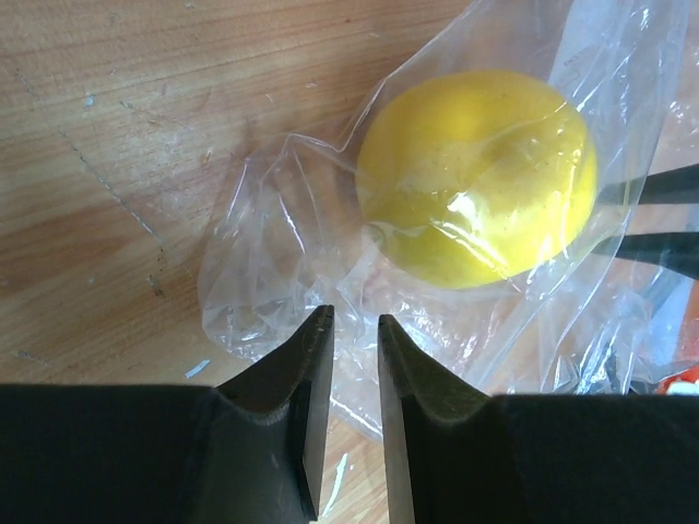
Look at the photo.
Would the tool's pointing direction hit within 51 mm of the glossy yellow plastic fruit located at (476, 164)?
no
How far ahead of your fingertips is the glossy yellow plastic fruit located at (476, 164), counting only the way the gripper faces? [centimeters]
1.7 cm
